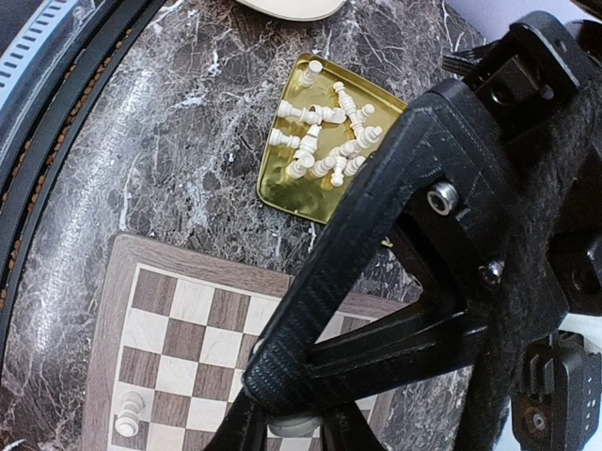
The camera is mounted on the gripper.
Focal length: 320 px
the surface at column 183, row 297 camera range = 23.0 centimeters
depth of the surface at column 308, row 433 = 6.3 centimeters
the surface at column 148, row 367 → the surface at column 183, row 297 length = 6.3 centimeters
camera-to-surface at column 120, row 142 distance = 24.3 centimeters
